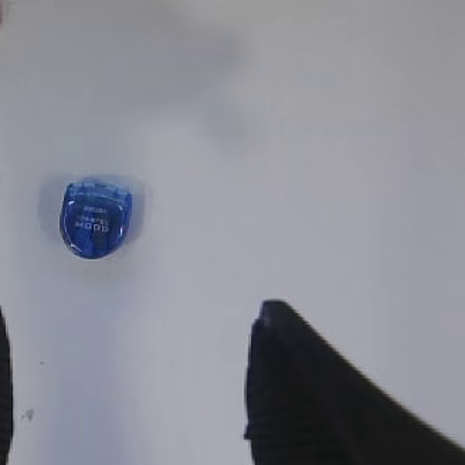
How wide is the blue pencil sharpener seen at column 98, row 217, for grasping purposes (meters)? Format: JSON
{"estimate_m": 0.041}
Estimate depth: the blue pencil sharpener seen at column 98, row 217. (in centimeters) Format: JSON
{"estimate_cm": 37.1}
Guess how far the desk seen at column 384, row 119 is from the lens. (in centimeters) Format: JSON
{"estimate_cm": 37.9}
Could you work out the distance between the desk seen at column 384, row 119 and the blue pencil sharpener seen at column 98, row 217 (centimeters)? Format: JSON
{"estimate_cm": 16.4}
